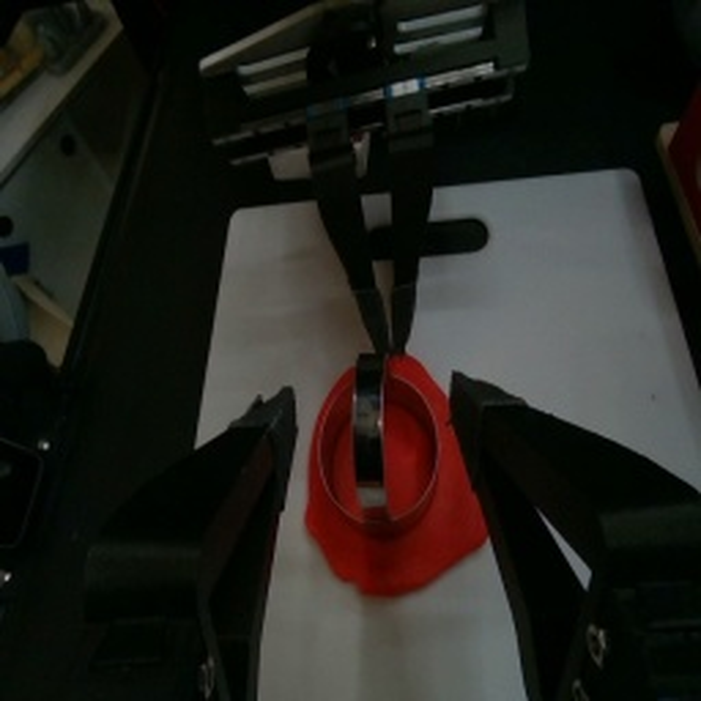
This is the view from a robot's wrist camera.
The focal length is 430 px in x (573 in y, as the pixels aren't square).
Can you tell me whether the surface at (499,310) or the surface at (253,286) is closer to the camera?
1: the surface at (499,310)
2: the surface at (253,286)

1

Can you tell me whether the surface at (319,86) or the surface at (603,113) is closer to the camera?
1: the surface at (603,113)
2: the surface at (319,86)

2

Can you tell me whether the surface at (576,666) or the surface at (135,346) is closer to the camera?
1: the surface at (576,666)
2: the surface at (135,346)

1

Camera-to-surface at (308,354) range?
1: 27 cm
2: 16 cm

1

